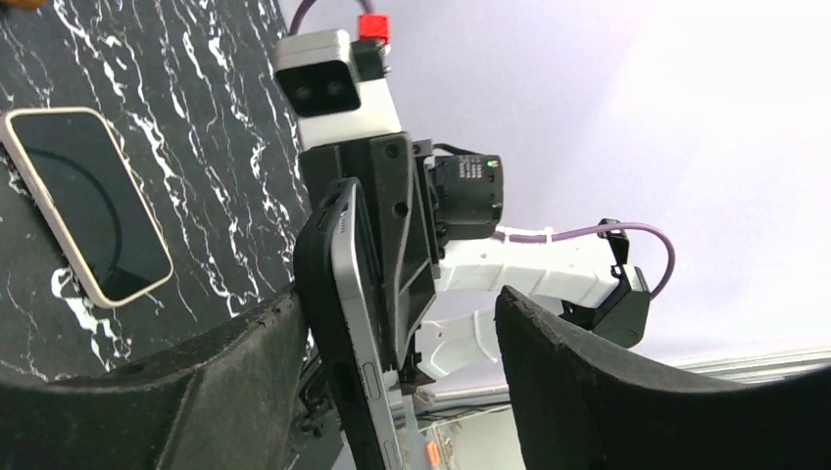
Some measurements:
Relative to the gripper, how far over to the left or right is the black phone case at 316,294?

Left 2.7 cm.

